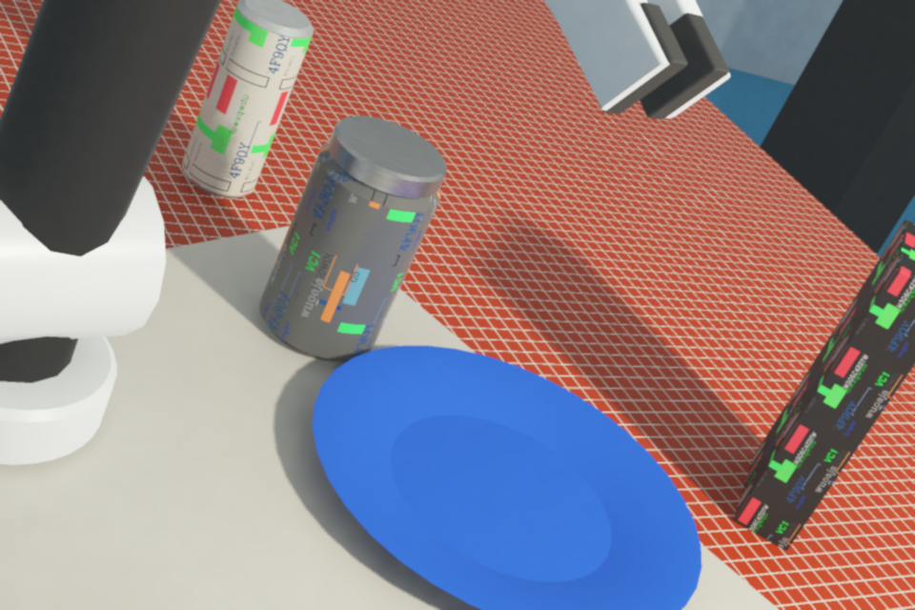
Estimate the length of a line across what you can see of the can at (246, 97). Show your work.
Real size ≈ 5.1 cm
Edge pixels: (210, 84), (282, 110)
Apparent size = √((282 − 210)² + (110 − 84)²) = 77 px
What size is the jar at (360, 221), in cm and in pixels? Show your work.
Real size ≈ 14.8 cm
Edge pixels: (307, 354), (399, 125)
Apparent size = √((399 − 307)² + (354 − 125)²) = 247 px
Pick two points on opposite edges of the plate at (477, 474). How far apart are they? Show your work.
Real size ≈ 23.9 cm
Edge pixels: (321, 388), (693, 593)
Apparent size = √((693 − 321)² + (593 − 388)²) = 425 px
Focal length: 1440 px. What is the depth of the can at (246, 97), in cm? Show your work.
Distance = focal length × real size ÷ apparent size = 1440 × 5.1 ÷ 77 = 95.4 cm
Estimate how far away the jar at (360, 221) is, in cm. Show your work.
Distance = focal length × real size ÷ apparent size = 1440 × 14.8 ÷ 247 = 86.3 cm
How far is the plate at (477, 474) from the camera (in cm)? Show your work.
Distance = focal length × real size ÷ apparent size = 1440 × 23.9 ÷ 425 = 81.0 cm
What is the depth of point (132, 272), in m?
0.68
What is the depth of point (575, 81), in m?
1.50
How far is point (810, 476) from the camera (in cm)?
89.1
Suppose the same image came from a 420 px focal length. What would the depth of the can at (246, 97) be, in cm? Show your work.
Distance = focal length × real size ÷ apparent size = 420 × 5.1 ÷ 77 = 27.8 cm
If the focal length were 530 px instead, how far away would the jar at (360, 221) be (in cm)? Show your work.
Distance = focal length × real size ÷ apparent size = 530 × 14.8 ÷ 247 = 31.8 cm
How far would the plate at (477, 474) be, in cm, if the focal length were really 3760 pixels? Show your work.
Distance = focal length × real size ÷ apparent size = 3760 × 23.9 ÷ 425 = 211.4 cm
